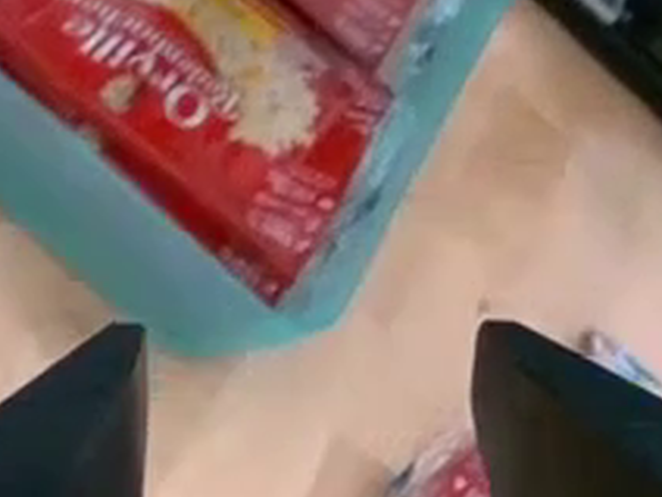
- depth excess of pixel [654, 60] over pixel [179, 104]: 24.7 cm
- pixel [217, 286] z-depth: 30.2 cm
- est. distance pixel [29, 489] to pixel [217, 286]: 23.4 cm
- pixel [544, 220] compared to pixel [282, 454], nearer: pixel [282, 454]
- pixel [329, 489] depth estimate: 36.2 cm
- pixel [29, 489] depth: 6.8 cm
